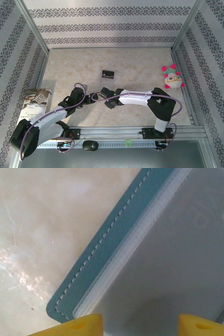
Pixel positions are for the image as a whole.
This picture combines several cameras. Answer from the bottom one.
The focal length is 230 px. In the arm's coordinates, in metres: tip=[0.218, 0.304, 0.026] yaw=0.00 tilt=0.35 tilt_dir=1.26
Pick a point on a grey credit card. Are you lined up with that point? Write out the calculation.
Grey credit card: at (210, 247)
Where the gripper would land: (139, 317)
Error right in the image ~ 0.032 m
Error up in the image ~ 0.030 m
Image right, in the arm's axes = (cos(yaw), sin(yaw)) = (cos(0.00), sin(0.00)) = (1.000, 0.000)
Image up, in the arm's axes = (-sin(yaw), cos(yaw)) = (0.000, 1.000)
Move = error right * image right + error up * image up = 0.032 * (1.000, 0.000) + 0.030 * (0.000, 1.000) = (0.032, 0.030) m
Goal = tip + move = (0.218, 0.304) + (0.032, 0.030) = (0.250, 0.334) m
Length of the move = sqrt(0.032**2 + 0.030**2) = 0.044 m
Lined up (within 0.02 m)? 0.044 >= 0.02, so no
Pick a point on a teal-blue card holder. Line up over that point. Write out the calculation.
Teal-blue card holder: at (128, 212)
Where the gripper would land: (139, 317)
Error right in the image ~ -0.004 m
Error up in the image ~ 0.045 m
Image right, in the arm's axes = (cos(yaw), sin(yaw)) = (cos(0.00), sin(0.00)) = (1.000, 0.000)
Image up, in the arm's axes = (-sin(yaw), cos(yaw)) = (0.000, 1.000)
Move = error right * image right + error up * image up = -0.004 * (1.000, 0.000) + 0.045 * (0.000, 1.000) = (-0.004, 0.045) m
Goal = tip + move = (0.218, 0.304) + (-0.004, 0.045) = (0.214, 0.349) m
Length of the move = sqrt((-0.004)**2 + 0.045**2) = 0.045 m
Lined up before moving (within 0.02 m)? 0.045 >= 0.02, so no
